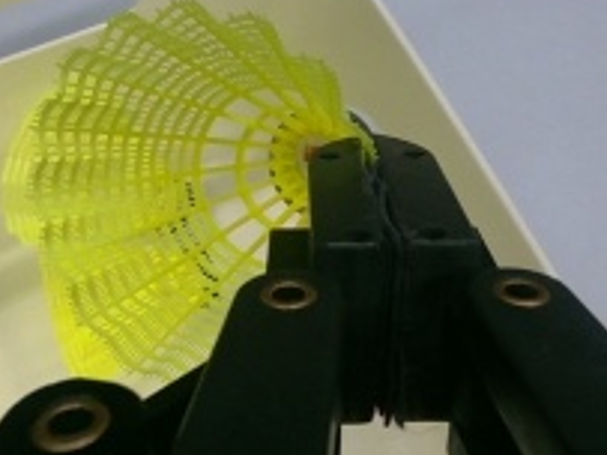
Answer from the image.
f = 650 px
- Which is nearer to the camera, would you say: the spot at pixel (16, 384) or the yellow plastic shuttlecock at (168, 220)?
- The yellow plastic shuttlecock at (168, 220).
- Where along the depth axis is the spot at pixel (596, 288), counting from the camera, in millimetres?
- 320 mm.
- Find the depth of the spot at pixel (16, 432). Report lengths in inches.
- 2.4 in.
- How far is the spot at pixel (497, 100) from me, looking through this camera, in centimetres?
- 34.9 cm.
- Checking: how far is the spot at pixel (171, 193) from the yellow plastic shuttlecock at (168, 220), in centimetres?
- 0.7 cm.
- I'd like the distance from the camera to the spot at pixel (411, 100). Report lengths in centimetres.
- 18.2 cm.
